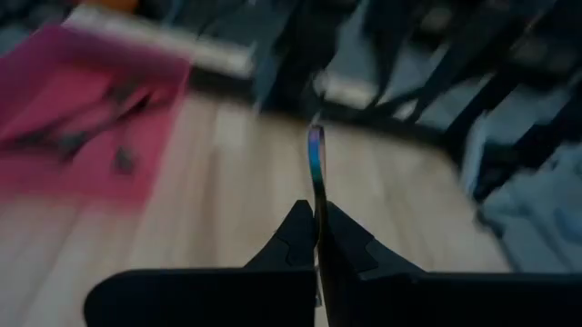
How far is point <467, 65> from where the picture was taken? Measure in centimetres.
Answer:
about 17.3 cm
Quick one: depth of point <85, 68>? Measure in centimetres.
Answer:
about 43.3 cm
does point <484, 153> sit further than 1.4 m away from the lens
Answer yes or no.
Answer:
no
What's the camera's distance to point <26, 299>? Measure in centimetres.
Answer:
about 23.6 cm
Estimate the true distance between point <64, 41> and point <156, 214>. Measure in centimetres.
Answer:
about 29.7 cm
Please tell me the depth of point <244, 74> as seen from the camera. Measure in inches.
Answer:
about 21.3 in
